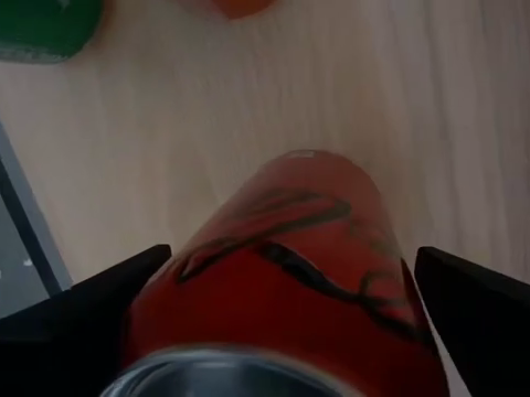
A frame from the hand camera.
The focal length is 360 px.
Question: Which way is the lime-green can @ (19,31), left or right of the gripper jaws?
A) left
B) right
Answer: A

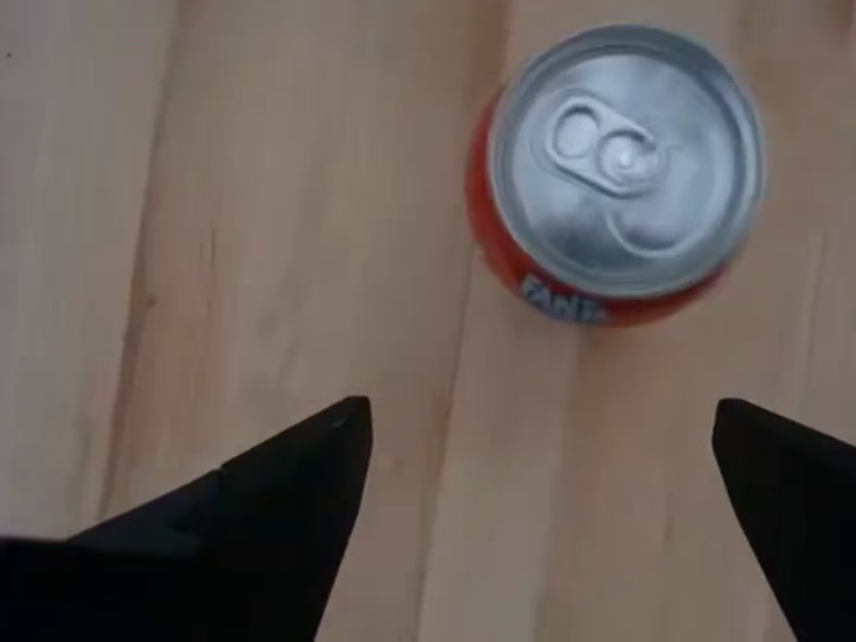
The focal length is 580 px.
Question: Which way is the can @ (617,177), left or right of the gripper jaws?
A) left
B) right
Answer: B

